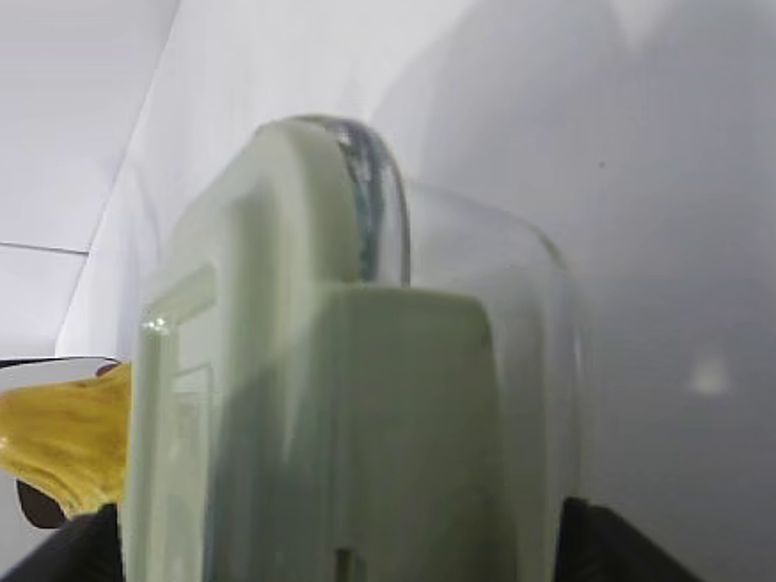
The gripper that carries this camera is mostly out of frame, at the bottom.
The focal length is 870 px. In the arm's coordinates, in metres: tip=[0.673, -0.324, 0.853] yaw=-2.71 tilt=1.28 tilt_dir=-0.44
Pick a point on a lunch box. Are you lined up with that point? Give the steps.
Lunch box: pixel (340, 533)
Where the gripper would land if lowered straight down: (335, 559)
Gap right in the image ~ 0.013 m
Gap up in the image ~ 0.001 m
Image right, in the arm's axes = (cos(yaw), sin(yaw)) = (cos(-2.71), sin(-2.71)) = (-0.908, -0.418)
Image up, in the arm's axes = (-sin(yaw), cos(yaw)) = (0.418, -0.908)
Move = gap right * image right + gap up * image up = 0.013 * (-0.908, -0.418) + 0.001 * (0.418, -0.908) = (-0.011, -0.006) m
Target = tip + move = (0.673, -0.324) + (-0.011, -0.006) = (0.662, -0.330) m
Length of the move = sqrt((-0.011)**2 + (-0.006)**2) = 0.013 m
Lined up (within 0.02 m)? 0.013 < 0.02, so yes
